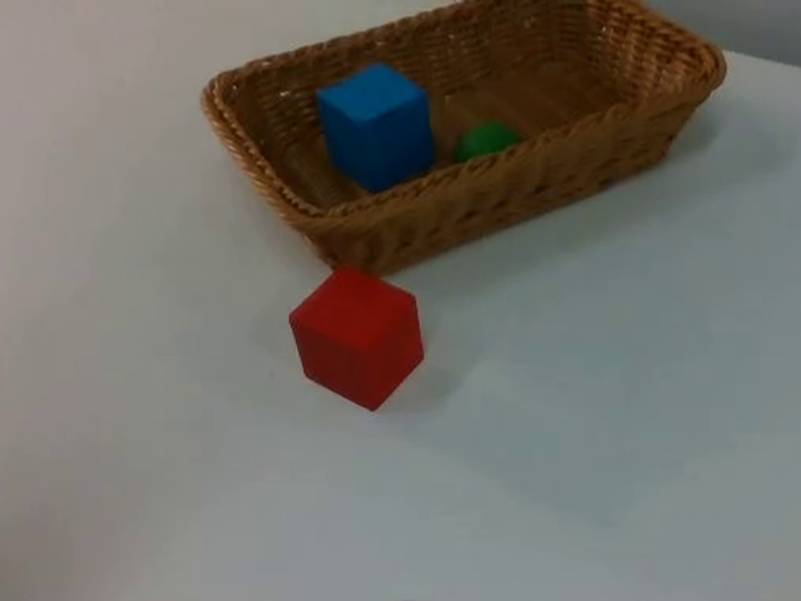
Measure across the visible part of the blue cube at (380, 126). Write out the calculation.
Real size ≈ 6.9 cm
Opposite edges: (325, 140), (427, 115)
Size in pixels = √((427 - 325)² + (140 - 115)²) = 105 px
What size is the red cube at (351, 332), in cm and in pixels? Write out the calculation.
Real size ≈ 7.2 cm
Opposite edges: (299, 306), (417, 365)
Size in pixels = √((417 - 299)² + (365 - 306)²) = 132 px
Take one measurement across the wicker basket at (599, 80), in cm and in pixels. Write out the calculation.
Real size ≈ 29.9 cm
Opposite edges: (255, 185), (718, 52)
Size in pixels = √((718 - 255)² + (185 - 52)²) = 482 px
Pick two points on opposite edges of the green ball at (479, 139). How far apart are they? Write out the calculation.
Real size ≈ 3.8 cm
Opposite edges: (458, 145), (514, 130)
Size in pixels = √((514 - 458)² + (145 - 130)²) = 58 px
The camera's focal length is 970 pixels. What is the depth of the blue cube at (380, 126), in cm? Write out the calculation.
Distance = focal length × real size / size in pixels = 970 × 6.9 / 105 = 63.7 cm
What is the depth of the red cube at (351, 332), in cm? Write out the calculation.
Distance = focal length × real size / size in pixels = 970 × 7.2 / 132 = 52.9 cm
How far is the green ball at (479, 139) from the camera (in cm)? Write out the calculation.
Distance = focal length × real size / size in pixels = 970 × 3.8 / 58 = 63.6 cm
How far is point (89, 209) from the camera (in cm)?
65.0
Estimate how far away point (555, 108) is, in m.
0.682
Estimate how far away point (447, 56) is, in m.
0.687
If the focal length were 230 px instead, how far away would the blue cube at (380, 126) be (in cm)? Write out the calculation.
Distance = focal length × real size / size in pixels = 230 × 6.9 / 105 = 15.1 cm
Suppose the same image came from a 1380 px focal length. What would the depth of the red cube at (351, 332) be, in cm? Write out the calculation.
Distance = focal length × real size / size in pixels = 1380 × 7.2 / 132 = 75.3 cm
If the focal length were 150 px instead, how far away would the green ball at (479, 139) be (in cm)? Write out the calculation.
Distance = focal length × real size / size in pixels = 150 × 3.8 / 58 = 9.8 cm
